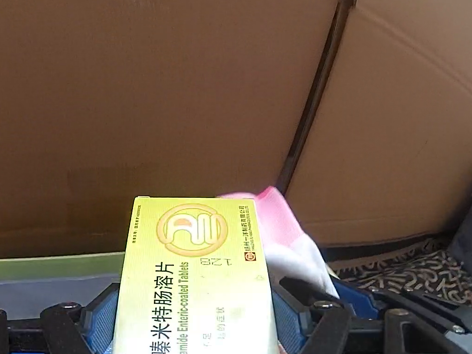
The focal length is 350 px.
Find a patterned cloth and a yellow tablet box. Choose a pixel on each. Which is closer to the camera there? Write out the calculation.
Patterned cloth: pixel (426, 268), depth: about 48.1 cm
Yellow tablet box: pixel (196, 320), depth: about 12.6 cm
Depths: 12.6 < 48.1
Closer to the camera: yellow tablet box
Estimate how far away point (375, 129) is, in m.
0.324
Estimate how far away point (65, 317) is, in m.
0.091
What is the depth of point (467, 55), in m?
0.323
